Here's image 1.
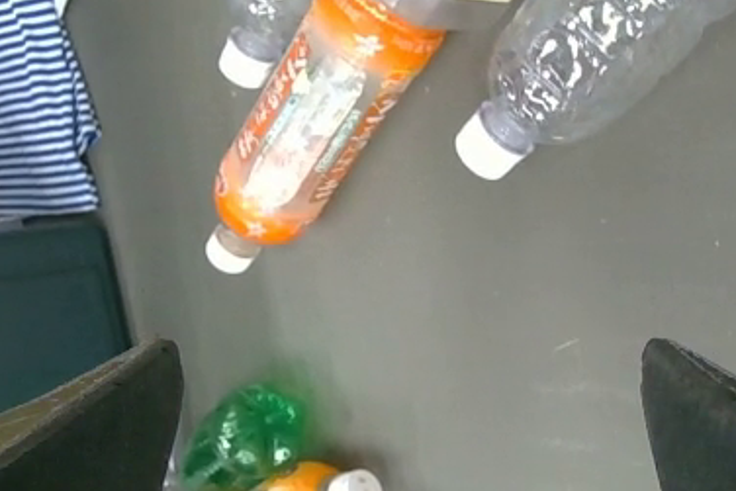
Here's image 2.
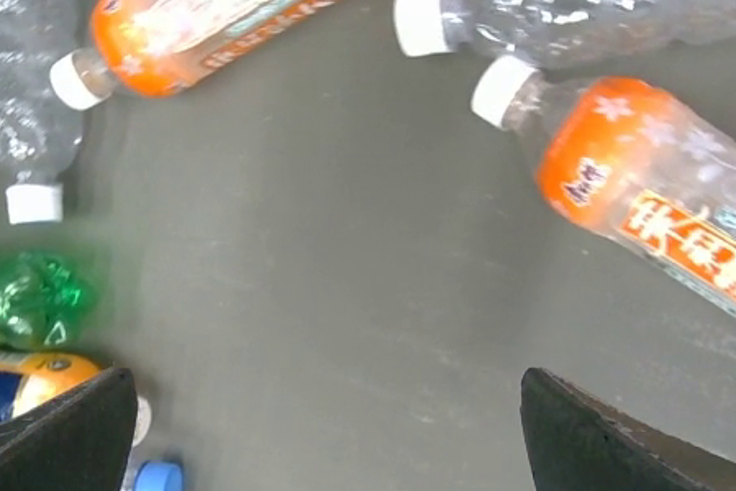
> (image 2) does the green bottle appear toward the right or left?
left
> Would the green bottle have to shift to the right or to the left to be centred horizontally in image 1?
right
